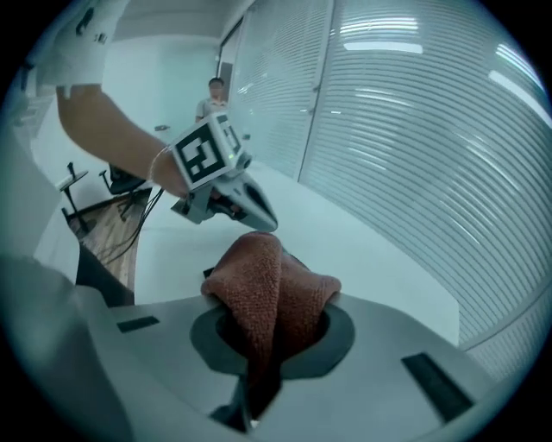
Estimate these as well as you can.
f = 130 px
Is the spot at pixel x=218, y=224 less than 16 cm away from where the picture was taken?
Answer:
no
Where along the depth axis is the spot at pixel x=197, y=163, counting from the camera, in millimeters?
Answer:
126 mm
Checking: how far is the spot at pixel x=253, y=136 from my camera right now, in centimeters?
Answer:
85.4 cm
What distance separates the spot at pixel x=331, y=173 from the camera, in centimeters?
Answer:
49.1 cm
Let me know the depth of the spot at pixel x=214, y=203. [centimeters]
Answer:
17.3 cm
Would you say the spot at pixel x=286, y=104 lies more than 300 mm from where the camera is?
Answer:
yes
